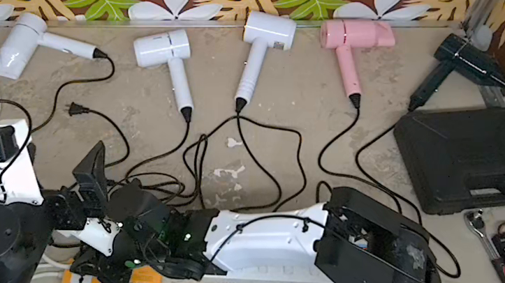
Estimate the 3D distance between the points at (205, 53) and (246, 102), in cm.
17.5
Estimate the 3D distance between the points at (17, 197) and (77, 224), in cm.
7.3
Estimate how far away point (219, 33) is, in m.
1.216
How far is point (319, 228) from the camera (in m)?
0.533
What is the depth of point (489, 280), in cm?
86.8
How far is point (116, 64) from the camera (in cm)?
116.0
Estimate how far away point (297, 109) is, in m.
1.080
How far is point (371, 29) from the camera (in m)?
1.143
